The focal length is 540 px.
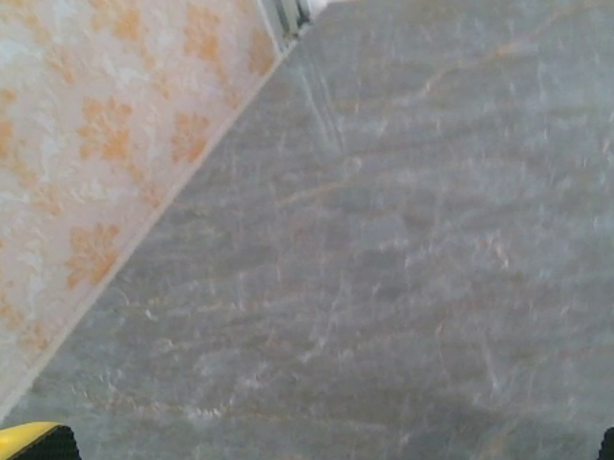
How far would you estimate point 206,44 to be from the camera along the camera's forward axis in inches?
19.64

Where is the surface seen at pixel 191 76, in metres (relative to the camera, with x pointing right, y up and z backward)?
(-0.102, 0.136, -0.486)

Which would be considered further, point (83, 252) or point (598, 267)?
point (83, 252)

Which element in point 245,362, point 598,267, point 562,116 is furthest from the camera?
point 562,116

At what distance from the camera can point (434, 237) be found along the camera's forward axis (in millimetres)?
281

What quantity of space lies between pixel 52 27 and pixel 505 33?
32.1 centimetres

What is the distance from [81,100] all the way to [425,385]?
12.31 inches

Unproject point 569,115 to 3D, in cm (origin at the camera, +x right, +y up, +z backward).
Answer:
(15.8, 6.9, -31.6)

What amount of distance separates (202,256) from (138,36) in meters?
0.21

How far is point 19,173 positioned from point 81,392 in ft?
0.51

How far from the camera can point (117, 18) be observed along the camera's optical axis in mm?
414

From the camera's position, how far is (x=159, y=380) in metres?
0.27

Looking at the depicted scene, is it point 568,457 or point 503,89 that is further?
point 503,89

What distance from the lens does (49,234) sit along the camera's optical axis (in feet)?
1.23

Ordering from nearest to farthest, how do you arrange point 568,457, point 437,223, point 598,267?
point 568,457
point 598,267
point 437,223

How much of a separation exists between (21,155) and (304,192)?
18.5 centimetres

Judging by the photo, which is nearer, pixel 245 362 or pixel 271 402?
pixel 271 402

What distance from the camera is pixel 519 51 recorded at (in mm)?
379

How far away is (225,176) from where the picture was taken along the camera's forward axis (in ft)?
1.26

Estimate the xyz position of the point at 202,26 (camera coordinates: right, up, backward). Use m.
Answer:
(-0.094, 0.183, -0.492)

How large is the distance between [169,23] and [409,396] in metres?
0.37

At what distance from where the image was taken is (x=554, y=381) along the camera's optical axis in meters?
0.21

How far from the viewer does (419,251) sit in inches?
10.95
